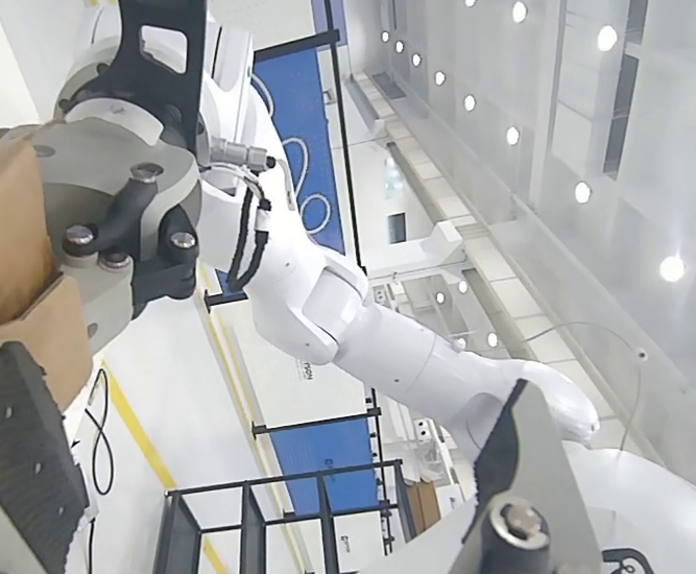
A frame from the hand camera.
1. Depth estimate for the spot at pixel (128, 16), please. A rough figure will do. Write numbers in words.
nineteen centimetres
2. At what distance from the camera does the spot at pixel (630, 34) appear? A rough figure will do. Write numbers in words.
four hundred forty centimetres
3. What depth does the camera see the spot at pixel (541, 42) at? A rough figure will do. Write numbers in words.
five hundred twenty-eight centimetres
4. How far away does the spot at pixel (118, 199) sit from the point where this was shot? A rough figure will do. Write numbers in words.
fifteen centimetres
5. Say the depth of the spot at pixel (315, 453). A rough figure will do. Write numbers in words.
three hundred ninety-one centimetres
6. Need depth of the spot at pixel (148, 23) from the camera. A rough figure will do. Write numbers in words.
twenty centimetres
